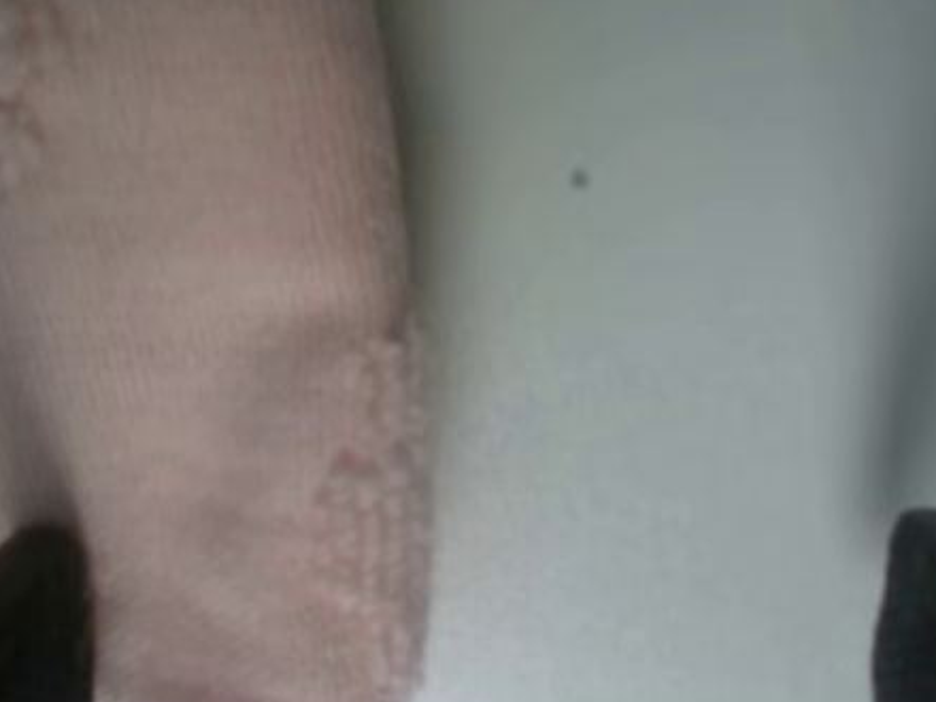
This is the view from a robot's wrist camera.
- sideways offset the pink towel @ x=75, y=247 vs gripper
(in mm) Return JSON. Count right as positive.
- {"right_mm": -32}
